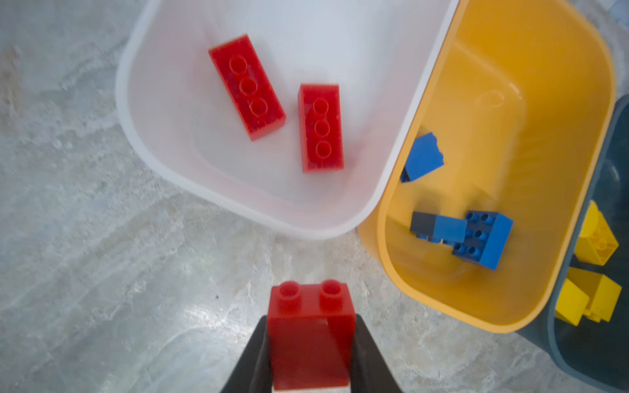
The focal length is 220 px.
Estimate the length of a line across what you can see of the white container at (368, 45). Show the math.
Actual size ~ 17.1 cm
Opposite edges: (120, 119), (412, 119)
Apparent size = 412 - 120 = 292 px
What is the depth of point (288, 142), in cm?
19.4
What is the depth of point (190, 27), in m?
0.147
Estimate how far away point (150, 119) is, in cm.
13.1
